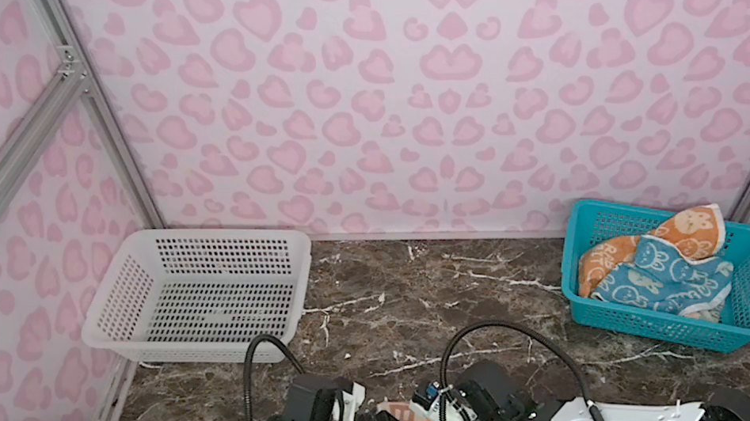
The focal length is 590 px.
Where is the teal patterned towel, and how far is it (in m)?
(658, 275), 1.110 m
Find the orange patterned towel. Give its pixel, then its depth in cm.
(694, 233), 109.3 cm
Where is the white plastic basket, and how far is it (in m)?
(158, 295), 1.127 m
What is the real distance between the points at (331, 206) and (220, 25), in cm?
39.9
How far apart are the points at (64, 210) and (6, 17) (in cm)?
28.3
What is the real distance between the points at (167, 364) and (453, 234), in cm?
61.3
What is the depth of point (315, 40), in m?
0.951
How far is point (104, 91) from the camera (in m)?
1.000
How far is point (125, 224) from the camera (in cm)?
113.9
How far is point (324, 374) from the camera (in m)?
1.021
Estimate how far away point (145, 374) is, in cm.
103.0
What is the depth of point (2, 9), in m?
0.807
